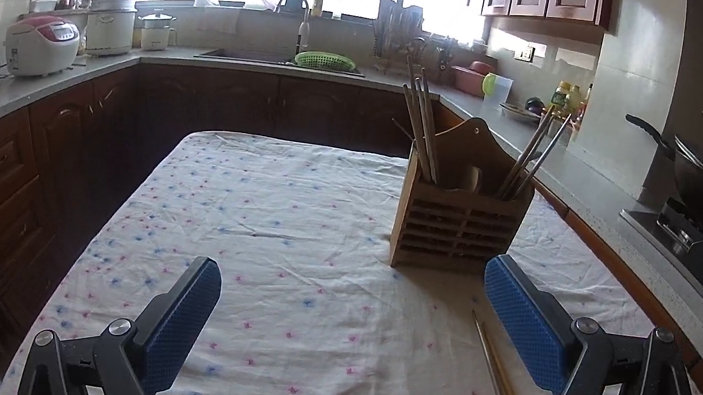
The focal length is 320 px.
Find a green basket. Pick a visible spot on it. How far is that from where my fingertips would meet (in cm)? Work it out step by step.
Where the fingertips would meet: pixel (352, 250), depth ≈ 13.1 cm
Green basket: pixel (308, 59), depth ≈ 152.1 cm
Forward = object depth − fingertip depth = 152.1 − 13.1 = 139.0 cm
Right of the fingertips ≈ -21.6 cm
Down from the fingertips ≈ -56.1 cm
Total distance = √(forward² + right² + down²) = √(139.0² + (-21.6)² + (-56.1)²) = 151.4 cm
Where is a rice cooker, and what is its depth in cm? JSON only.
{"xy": [108, 24], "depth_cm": 110.0}
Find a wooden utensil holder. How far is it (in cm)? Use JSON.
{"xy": [445, 229], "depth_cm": 38.0}
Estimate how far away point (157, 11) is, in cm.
163.6
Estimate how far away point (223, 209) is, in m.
0.441
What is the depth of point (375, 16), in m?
1.888
